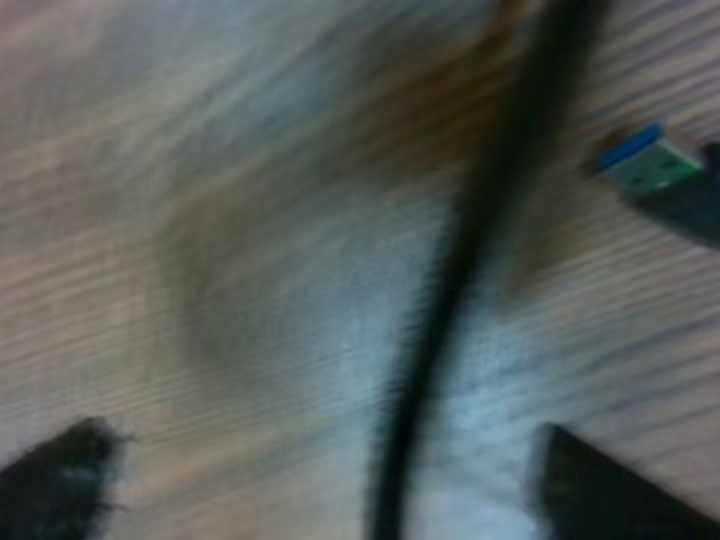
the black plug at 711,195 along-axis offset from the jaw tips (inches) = 0.9
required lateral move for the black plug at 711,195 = right
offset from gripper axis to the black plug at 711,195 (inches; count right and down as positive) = (3.0, -1.7)
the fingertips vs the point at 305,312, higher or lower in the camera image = lower
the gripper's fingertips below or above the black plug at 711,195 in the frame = below
